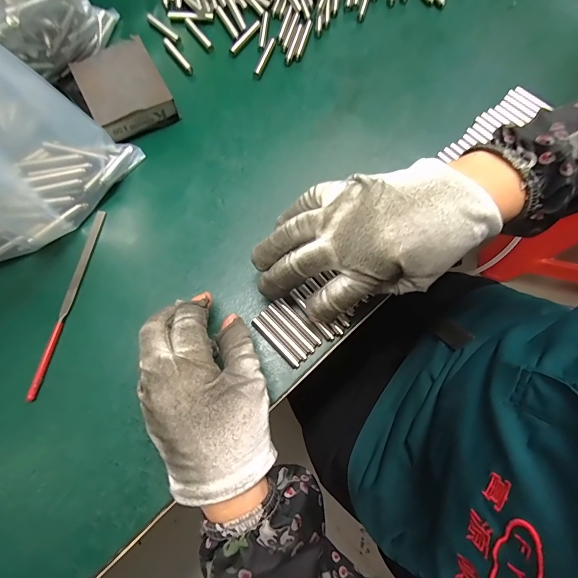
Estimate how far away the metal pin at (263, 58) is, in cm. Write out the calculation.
Endpoints: (274, 37), (255, 77)
Real span ~ 4.4 cm
Span in the image = sqrt((274 - 255)**2 + (77 - 37)**2) = 44 px
Focal length ~ 340 px
Depth = focal length * real span / span in the image = 340 * 4.4 / 44 = 34.0 cm
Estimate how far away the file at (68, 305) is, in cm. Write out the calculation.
Endpoints: (103, 210), (29, 402)
Real span ~ 16.5 cm
Span in the image = sqrt((103 - 29)**2 + (402 - 210)**2) = 206 px
Depth = focal length * real span / span in the image = 340 * 16.5 / 206 = 27.2 cm
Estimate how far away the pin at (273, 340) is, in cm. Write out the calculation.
Endpoints: (252, 320), (298, 367)
Real span ~ 5.0 cm
Span in the image = sqrt((298 - 252)**2 + (367 - 320)**2) = 66 px
Depth = focal length * real span / span in the image = 340 * 5.0 / 66 = 25.8 cm
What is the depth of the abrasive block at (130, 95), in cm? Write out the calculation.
Endpoints: (110, 45), (149, 130)
Real span ~ 8.7 cm
Span in the image = sqrt((149 - 110)**2 + (130 - 45)**2) = 94 px
Depth = focal length * real span / span in the image = 340 * 8.7 / 94 = 31.5 cm
